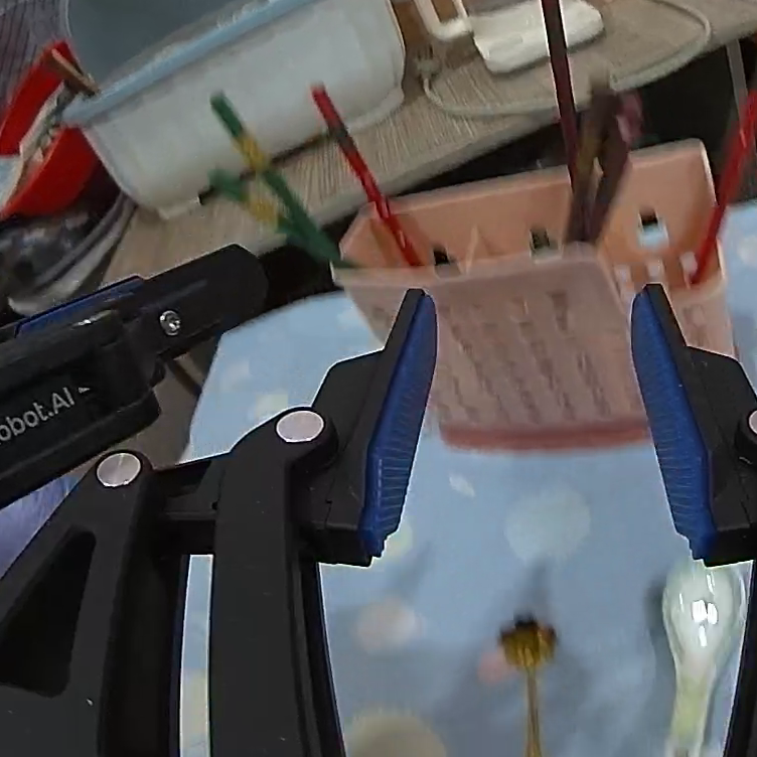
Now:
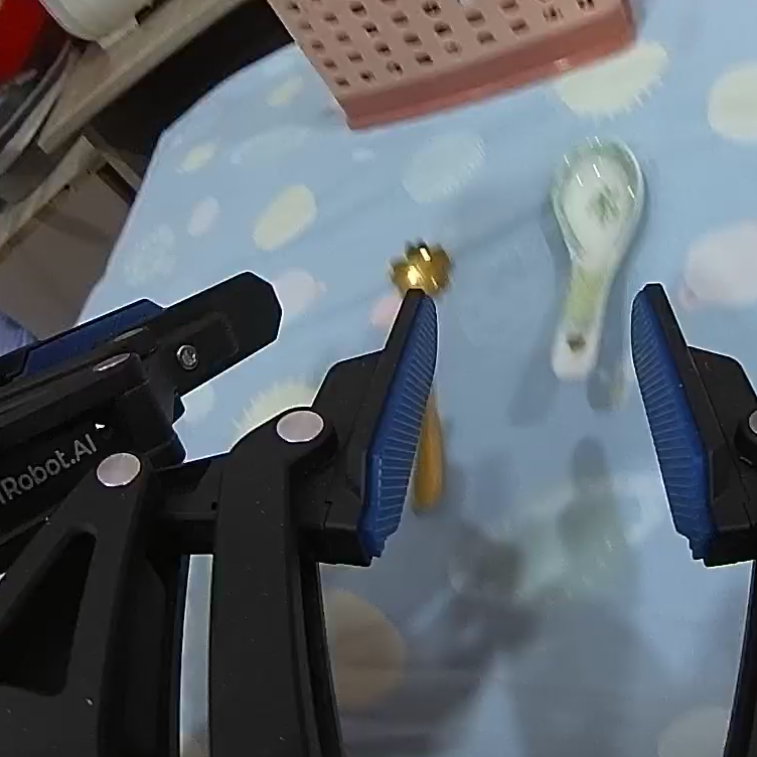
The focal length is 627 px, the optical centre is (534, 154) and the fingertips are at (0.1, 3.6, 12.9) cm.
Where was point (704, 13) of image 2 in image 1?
out of view
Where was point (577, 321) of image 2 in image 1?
[683, 738]
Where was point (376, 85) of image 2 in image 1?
[481, 423]
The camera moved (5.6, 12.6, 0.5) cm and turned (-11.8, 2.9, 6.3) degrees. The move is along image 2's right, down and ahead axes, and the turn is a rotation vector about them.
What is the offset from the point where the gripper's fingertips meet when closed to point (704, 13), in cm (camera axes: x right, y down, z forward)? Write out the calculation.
Same point in image 1: out of view, so can't triangulate
Estimated depth ≈ 32.8 cm
Right of the camera ≈ 9.3 cm
Down from the camera ≈ -7.7 cm
From the fingertips = (right, down, depth) - fingertips = (9.3, -7.7, 32.8) - (0.1, 3.6, 12.9) = (9.2, -11.3, 19.9) cm
Is that point where the fingertips would close? no
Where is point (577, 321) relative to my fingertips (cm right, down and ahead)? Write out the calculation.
Same point in image 1: (683, 738)
Lens distortion: too large to triangulate
Estimated depth ≈ 19.4 cm
Right of the camera = (x - centre x) · depth / focal length = (577 - 534) · 19.4 / 627 = 1.3 cm
Down from the camera = (y - centre y) · depth / focal length = (321 - 154) · 19.4 / 627 = 5.2 cm
From the fingertips = (right, down, depth) - fingertips = (1.3, 5.2, 19.4) - (0.1, 3.6, 12.9) = (1.2, 1.6, 6.5) cm
Is that point where the fingertips would close? no
